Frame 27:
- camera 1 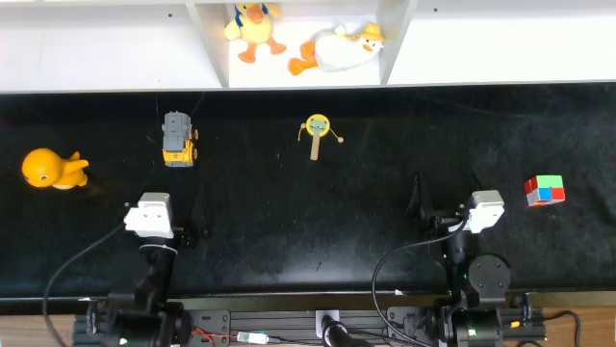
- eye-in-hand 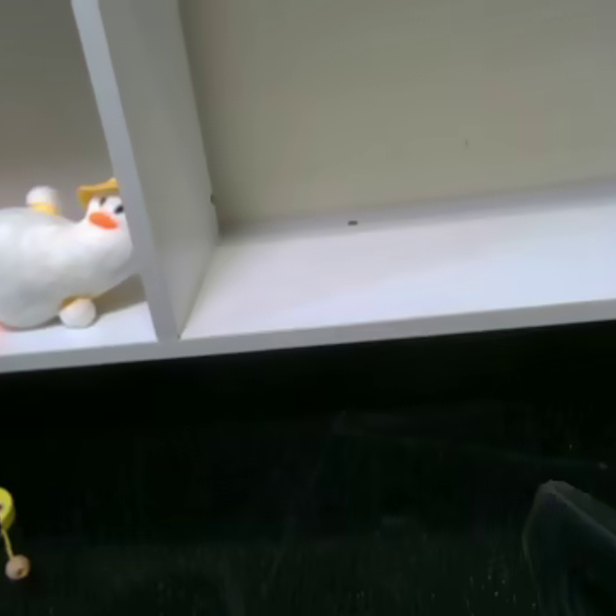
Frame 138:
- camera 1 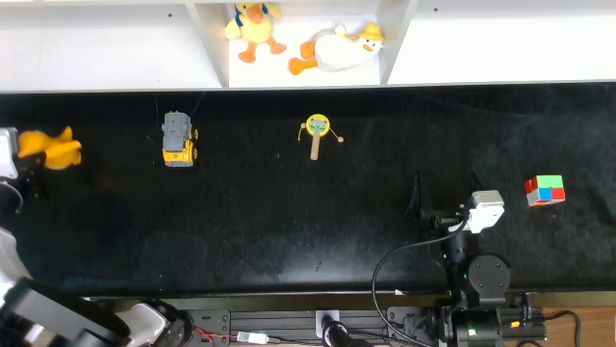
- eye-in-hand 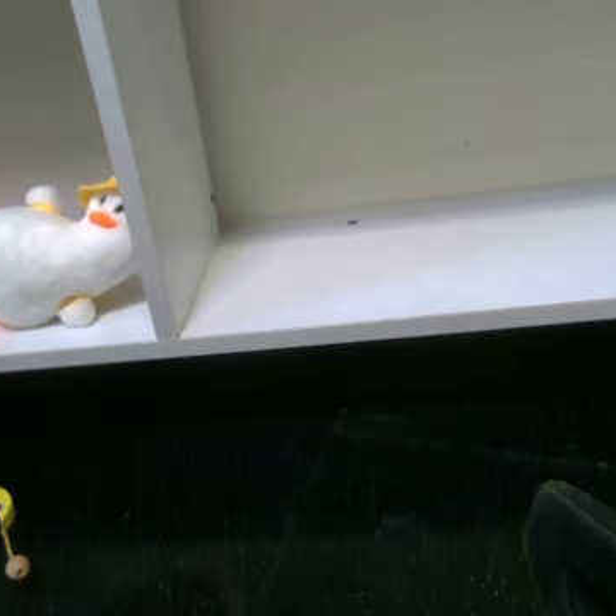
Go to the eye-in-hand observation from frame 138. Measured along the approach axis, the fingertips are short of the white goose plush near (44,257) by twenty-three centimetres.
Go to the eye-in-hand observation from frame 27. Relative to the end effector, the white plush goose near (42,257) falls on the left.
